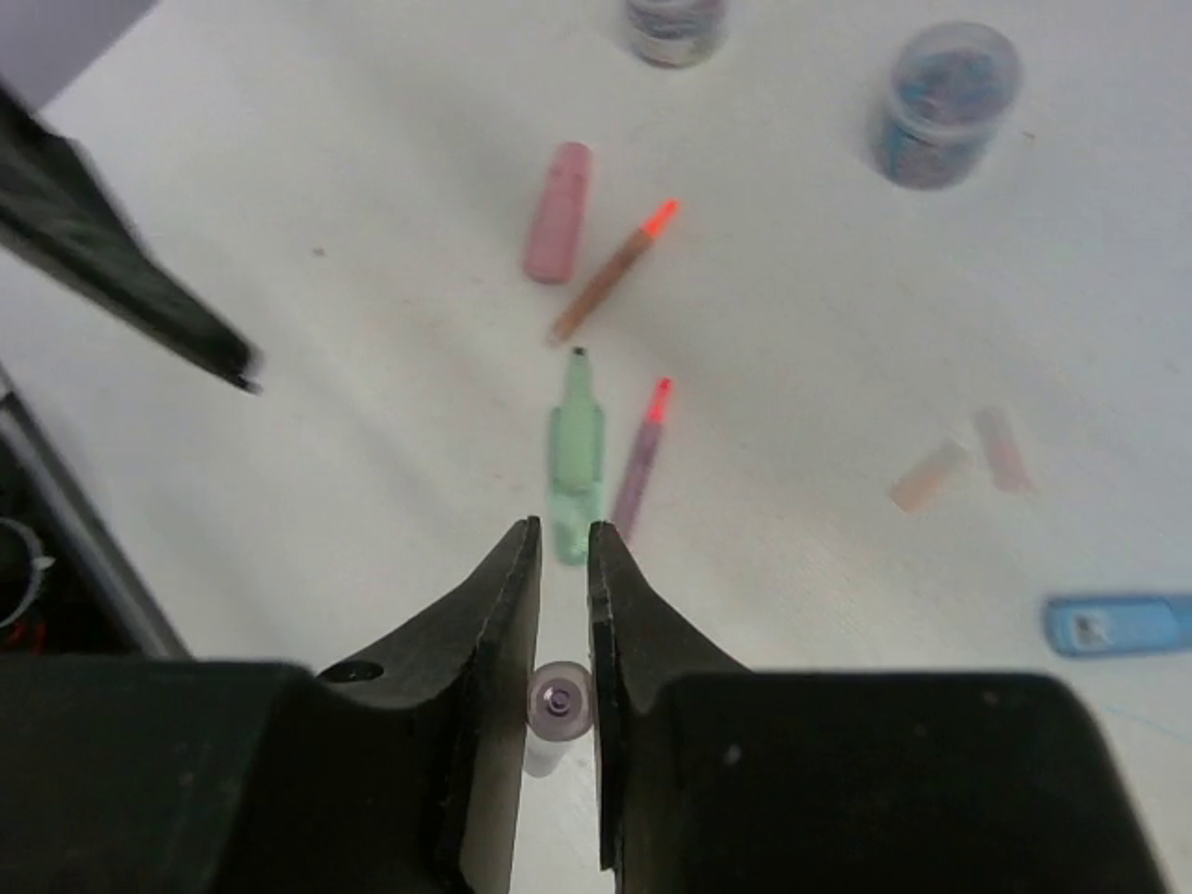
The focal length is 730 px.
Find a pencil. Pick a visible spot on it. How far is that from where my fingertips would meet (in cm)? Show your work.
Where the fingertips would meet: pixel (565, 539), depth ≈ 14.9 cm
Pencil: pixel (643, 237), depth ≈ 40.6 cm
Ahead = object depth - fingertip depth = 40.6 - 14.9 = 25.7 cm
Right of the fingertips ≈ 3.2 cm
Down from the fingertips ≈ -13.9 cm
Total distance = √(ahead² + right² + down²) = √(25.7² + 3.2² + (-13.9)²) = 29.4 cm
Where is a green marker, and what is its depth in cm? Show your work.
Location: (578, 419)
Opposite edges: (576, 349), (576, 563)
Span in pixels = 563 - 349 = 214 px
Real span ≈ 11.5 cm
Distance = focal length · real span / span in pixels = 730 · 11.5 / 214 = 39.2 cm
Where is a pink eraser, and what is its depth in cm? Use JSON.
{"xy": [552, 246], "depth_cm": 41.0}
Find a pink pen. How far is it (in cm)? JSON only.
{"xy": [647, 442], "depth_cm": 38.3}
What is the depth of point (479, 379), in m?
0.412
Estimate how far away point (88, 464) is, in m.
0.448
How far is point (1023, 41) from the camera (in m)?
0.393
